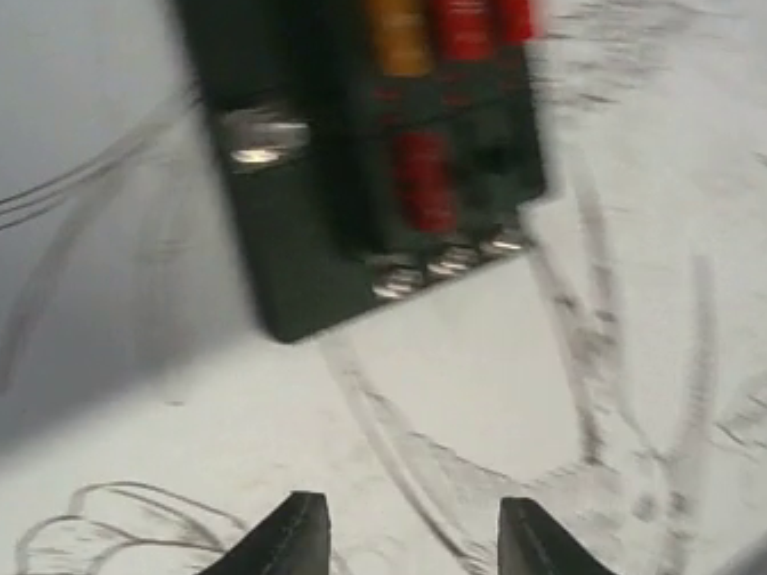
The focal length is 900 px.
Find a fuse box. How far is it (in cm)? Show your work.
Location: (357, 14)
Opposite edges: (208, 123), (538, 30)
Span in the image = √((538 − 208)² + (123 − 30)²) = 343 px
Physical span ≈ 6.7 cm
Depth = focal length × physical span ÷ span in the image = 900 × 6.7 ÷ 343 = 17.6 cm
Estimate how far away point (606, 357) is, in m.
0.249
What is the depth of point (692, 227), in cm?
25.7
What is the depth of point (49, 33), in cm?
15.5
